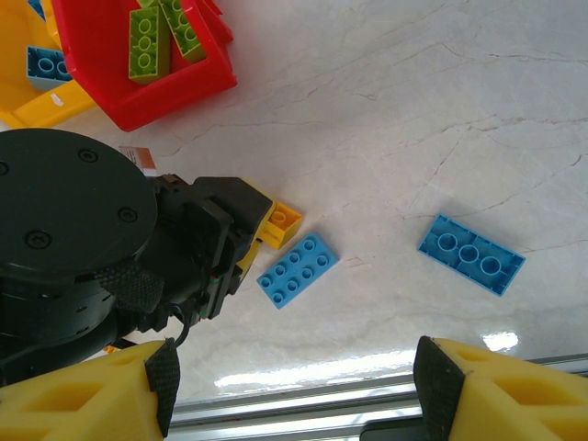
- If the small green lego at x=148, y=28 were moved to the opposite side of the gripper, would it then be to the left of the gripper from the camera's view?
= no
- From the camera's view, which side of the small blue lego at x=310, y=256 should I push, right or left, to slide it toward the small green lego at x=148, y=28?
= right
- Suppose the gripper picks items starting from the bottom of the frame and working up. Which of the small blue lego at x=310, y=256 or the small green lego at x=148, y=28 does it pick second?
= the small green lego
